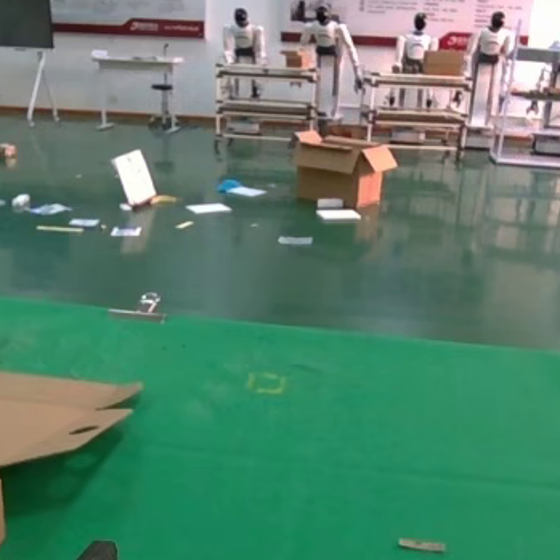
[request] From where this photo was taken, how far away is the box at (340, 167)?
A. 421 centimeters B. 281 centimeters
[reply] A. 421 centimeters
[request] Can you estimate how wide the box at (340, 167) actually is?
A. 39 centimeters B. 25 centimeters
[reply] A. 39 centimeters
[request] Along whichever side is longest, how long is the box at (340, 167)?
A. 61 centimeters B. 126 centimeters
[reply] A. 61 centimeters
